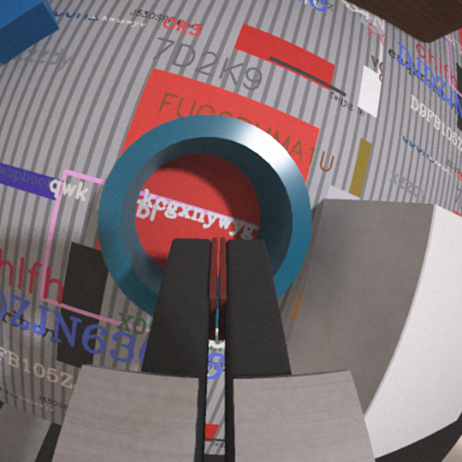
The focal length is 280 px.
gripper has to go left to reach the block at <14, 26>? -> Yes.
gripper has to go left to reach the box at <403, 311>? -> No.
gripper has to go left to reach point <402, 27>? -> No.
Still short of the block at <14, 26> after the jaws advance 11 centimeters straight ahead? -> No.
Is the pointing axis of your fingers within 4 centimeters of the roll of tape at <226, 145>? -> Yes.
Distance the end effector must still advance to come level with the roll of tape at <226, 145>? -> About 2.1 inches.
